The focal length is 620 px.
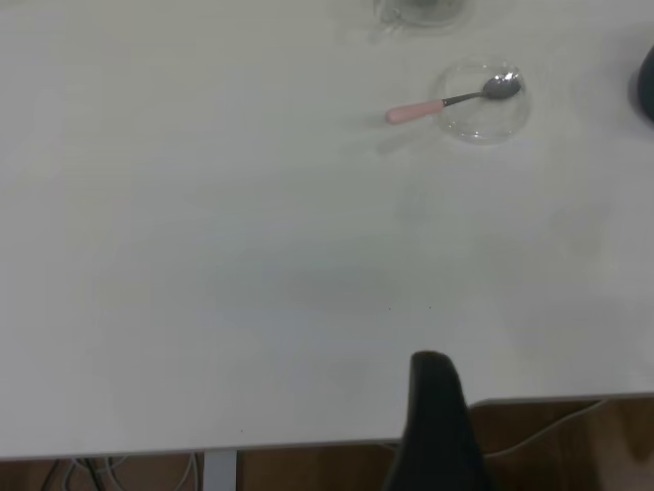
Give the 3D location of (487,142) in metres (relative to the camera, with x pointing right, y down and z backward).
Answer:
(0.135, -0.097, -0.553)

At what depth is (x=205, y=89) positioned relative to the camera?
583 mm

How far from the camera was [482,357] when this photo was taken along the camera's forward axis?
474 millimetres

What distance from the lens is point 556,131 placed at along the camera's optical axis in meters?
0.556

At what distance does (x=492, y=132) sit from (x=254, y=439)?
32.8cm

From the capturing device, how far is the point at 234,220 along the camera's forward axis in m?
0.526

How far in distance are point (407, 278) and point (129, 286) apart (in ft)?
0.729

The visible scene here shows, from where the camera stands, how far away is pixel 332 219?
1.721 feet

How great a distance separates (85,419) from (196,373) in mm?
84

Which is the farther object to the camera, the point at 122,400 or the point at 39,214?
the point at 39,214

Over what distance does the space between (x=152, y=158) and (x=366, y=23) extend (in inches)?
9.59

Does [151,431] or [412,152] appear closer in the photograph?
[151,431]

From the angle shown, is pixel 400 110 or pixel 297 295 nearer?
pixel 297 295

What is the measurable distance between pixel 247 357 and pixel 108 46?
0.340 metres

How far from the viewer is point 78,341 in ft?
1.589

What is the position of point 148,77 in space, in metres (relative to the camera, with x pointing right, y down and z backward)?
(-0.173, -0.164, -0.589)

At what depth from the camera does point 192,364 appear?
475 millimetres

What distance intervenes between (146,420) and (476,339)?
0.829 ft

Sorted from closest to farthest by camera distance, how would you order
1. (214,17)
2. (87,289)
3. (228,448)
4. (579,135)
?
(228,448), (87,289), (579,135), (214,17)

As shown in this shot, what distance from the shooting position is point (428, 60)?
1.940 feet

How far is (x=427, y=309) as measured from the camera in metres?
0.490

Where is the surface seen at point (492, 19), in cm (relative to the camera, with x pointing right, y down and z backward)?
(15.3, -22.5, -61.0)

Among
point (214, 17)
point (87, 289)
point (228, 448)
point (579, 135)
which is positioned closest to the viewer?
point (228, 448)
